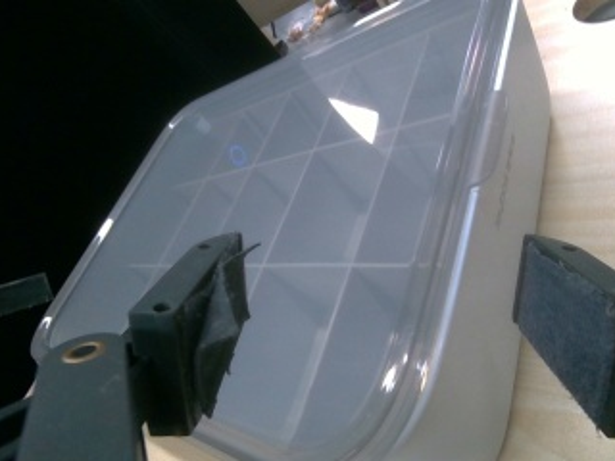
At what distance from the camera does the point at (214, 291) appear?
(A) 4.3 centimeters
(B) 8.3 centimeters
(B) 8.3 centimeters
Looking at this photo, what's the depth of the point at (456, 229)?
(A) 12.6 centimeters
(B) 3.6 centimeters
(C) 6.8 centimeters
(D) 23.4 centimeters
(A) 12.6 centimeters
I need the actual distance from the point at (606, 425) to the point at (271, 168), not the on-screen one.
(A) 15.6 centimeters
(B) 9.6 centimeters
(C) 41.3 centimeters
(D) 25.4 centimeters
(D) 25.4 centimeters
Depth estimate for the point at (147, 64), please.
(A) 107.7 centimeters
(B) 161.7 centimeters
(A) 107.7 centimeters
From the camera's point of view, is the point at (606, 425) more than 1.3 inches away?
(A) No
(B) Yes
(B) Yes
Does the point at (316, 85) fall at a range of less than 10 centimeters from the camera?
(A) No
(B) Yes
(A) No
